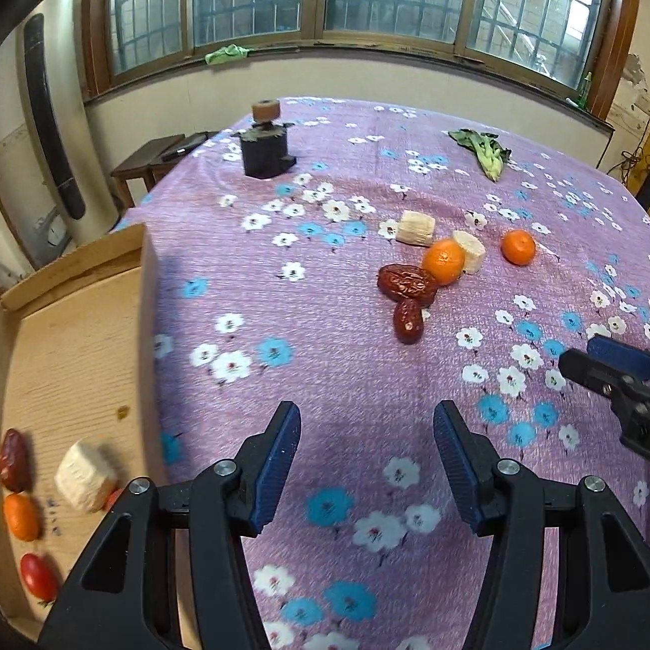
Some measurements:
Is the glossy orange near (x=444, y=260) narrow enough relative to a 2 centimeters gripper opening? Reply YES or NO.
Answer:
NO
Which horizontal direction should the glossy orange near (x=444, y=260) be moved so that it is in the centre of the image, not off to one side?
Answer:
left
